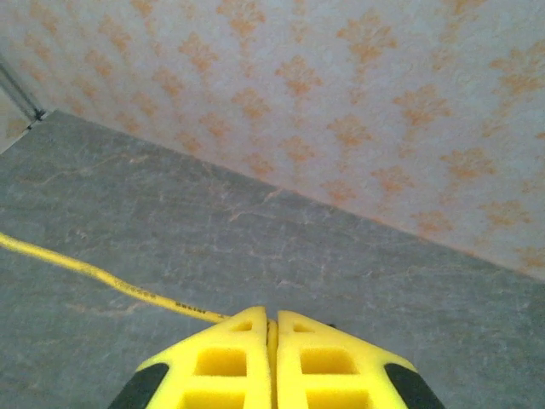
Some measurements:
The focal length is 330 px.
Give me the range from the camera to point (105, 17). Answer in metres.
0.456 metres
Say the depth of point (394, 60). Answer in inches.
13.0 inches
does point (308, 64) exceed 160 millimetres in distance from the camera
yes
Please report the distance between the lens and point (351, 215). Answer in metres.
0.543 metres
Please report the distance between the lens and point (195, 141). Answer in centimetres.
59.3 centimetres
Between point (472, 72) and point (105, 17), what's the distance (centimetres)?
46.4 centimetres
